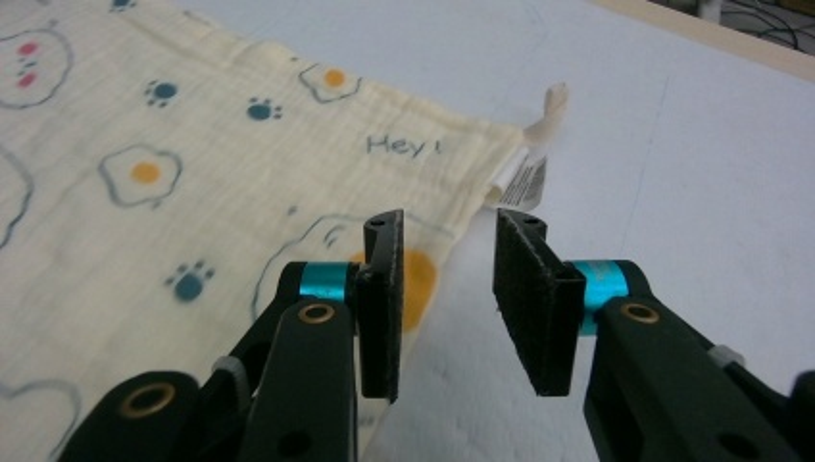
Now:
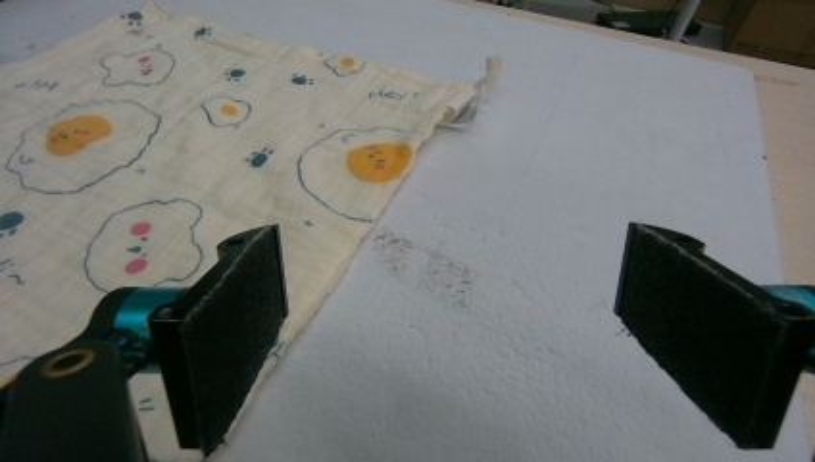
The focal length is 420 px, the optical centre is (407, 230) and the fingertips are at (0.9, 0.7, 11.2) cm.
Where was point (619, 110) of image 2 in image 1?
[733, 194]
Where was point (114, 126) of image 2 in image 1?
out of view
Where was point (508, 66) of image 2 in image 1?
[574, 100]
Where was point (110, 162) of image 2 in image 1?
out of view
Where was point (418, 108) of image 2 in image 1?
[443, 176]
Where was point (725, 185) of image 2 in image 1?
out of view
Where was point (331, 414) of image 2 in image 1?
out of view
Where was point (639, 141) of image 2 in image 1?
[765, 261]
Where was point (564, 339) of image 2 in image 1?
out of view
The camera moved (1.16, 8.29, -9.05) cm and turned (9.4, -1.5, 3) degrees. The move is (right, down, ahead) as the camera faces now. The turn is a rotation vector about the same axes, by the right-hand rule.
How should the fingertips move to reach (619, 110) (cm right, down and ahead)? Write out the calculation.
In image 1: (733, 194)
Lens distortion: small
Corrected for the turn = (733, 194) rotated by (-9.4, 1.5, -3) degrees = (749, 245)
Parallax in y = 245 - 110 = 135 px
Pixels from centre = 245 - 230 = 15 px
Depth = (focal length * move down - pixels from centre * move ahead) / parallax = (420 * 8.29 - 15 * (-9.05)) / 135 = (3481.8 - (-135.75)) / 135 = 3617.55 / 135 = 26.8 cm
Right of the camera: about 13.7 cm
Down from the camera: about -7.7 cm
Offset = (right, down, depth) - fingertips = (13.7, -7.7, 26.8) - (0.9, 0.7, 11.2) = (12.8, -8.4, 15.6) cm
Between the fingers? no
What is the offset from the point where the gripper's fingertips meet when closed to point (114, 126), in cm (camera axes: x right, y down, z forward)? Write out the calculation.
In image 1: out of view, so can't triangulate
Depth: about 24.4 cm
Right of the camera: about -17.2 cm
Down from the camera: about -6.1 cm
Offset = (right, down, depth) - fingertips = (-17.2, -6.1, 24.4) - (0.9, 0.7, 11.2) = (-18.1, -6.8, 13.2) cm
Between the fingers? no
